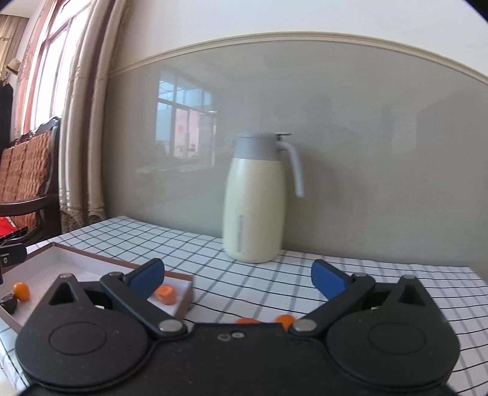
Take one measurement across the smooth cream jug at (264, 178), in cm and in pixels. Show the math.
Physical size ≈ 27.1 cm
Opposite edges: (257, 263), (269, 132)
Size in the image = √((269 − 257)² + (263 − 132)²) = 132 px
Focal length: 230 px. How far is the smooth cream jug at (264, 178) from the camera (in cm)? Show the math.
Distance = focal length × physical size / size in the image = 230 × 27.1 / 132 = 47.2 cm
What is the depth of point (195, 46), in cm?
56.0
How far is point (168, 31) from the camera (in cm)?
58.9
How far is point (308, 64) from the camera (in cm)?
47.0
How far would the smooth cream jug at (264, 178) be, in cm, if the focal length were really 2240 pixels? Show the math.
Distance = focal length × physical size / size in the image = 2240 × 27.1 / 132 = 459.9 cm
